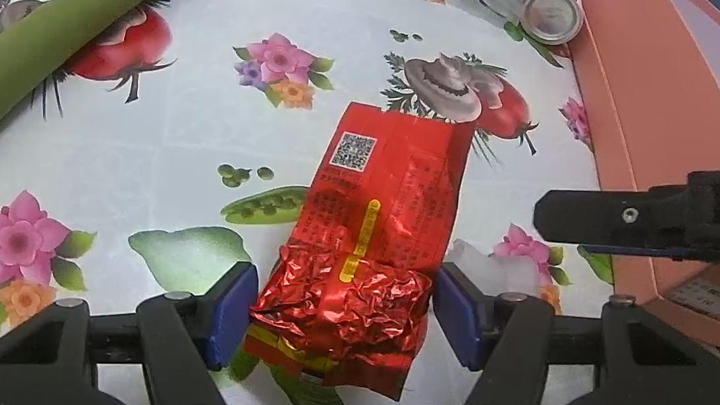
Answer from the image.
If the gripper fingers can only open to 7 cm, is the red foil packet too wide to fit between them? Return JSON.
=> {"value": false}
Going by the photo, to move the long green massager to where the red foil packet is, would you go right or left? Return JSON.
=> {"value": "right"}
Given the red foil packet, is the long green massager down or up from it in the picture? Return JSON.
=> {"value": "up"}
